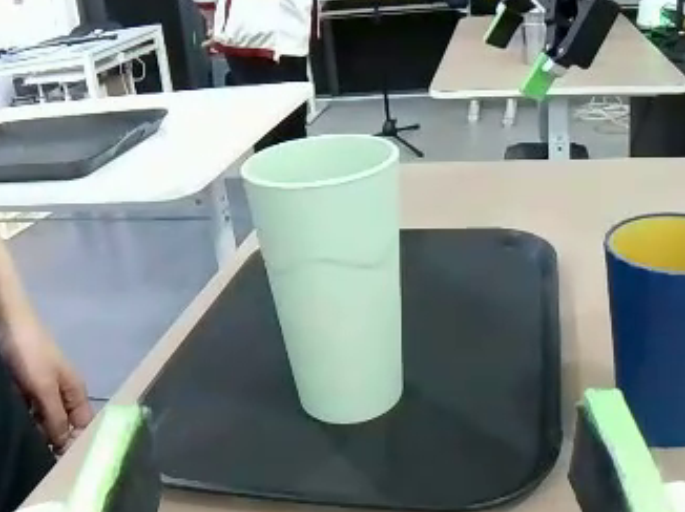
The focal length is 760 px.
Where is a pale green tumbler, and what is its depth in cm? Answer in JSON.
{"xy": [326, 189], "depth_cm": 38.0}
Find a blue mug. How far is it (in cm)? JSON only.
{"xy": [671, 248], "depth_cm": 40.9}
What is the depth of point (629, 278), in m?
0.361
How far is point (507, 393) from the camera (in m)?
0.459
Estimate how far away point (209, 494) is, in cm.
40.2
